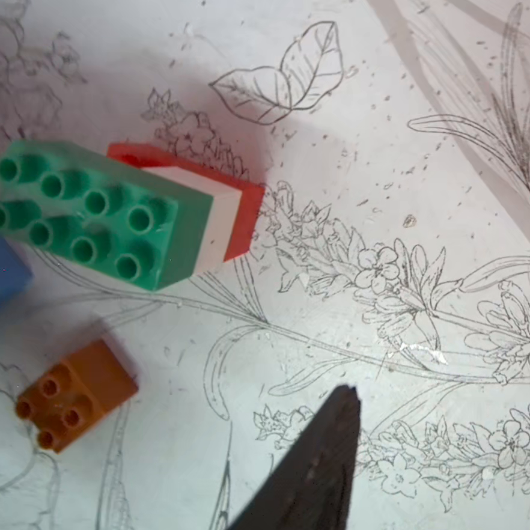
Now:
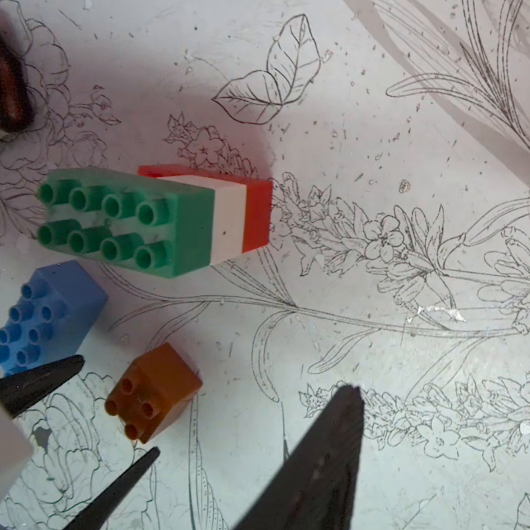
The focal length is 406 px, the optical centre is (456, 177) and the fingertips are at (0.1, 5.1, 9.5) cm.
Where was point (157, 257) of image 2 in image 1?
[143, 267]
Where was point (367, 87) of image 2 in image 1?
[389, 114]
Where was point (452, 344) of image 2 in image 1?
[429, 384]
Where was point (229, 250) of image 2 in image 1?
[212, 260]
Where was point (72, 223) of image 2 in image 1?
[30, 206]
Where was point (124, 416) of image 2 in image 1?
[39, 421]
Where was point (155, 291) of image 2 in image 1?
[98, 280]
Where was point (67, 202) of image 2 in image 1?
[33, 183]
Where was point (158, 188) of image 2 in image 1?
[157, 191]
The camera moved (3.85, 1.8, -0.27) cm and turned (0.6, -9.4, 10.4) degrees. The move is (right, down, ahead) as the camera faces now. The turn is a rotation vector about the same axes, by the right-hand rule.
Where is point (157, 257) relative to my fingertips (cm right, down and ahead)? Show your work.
Match in image 1: (143, 267)
Lens distortion: small
Without the rotation = (143, 267) rotated by (-0.6, 9.4, -10.4) degrees = (256, 307)
Parallax in x = 256 - 157 = 99 px
Pixels from centre = 256 - 456 = -200 px
Depth = (focal length * move right - pixels from centre * move ahead) / parallax = (406 * 3.85 - (-200) * (-0.27)) / 99 = (1563.1 - 54) / 99 = 1509.1 / 99 = 15.2 cm
Right of the camera: about -11.2 cm
Down from the camera: about 2.8 cm
Offset = (right, down, depth) - fingertips = (-11.2, 2.8, 15.2) - (0.1, 5.1, 9.5) = (-11.3, -2.3, 5.7) cm
Between the fingers? no
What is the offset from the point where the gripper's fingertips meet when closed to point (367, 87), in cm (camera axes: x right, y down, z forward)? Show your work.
Match in image 1: (389, 114)
Lens distortion: small
Without the rotation = (389, 114) rotated by (-0.6, 9.4, -10.4) degrees = (446, 126)
Parallax in x = 446 - 367 = 79 px
Pixels from centre = 446 - 456 = -10 px
Depth = (focal length * move right - pixels from centre * move ahead) / parallax = (406 * 3.85 - (-10) * (-0.27)) / 79 = (1563.1 - 2.7) / 79 = 1560.4 / 79 = 19.8 cm
Right of the camera: about -4.3 cm
Down from the camera: about -4.1 cm
Offset = (right, down, depth) - fingertips = (-4.3, -4.1, 19.8) - (0.1, 5.1, 9.5) = (-4.4, -9.2, 10.3) cm
Between the fingers? no
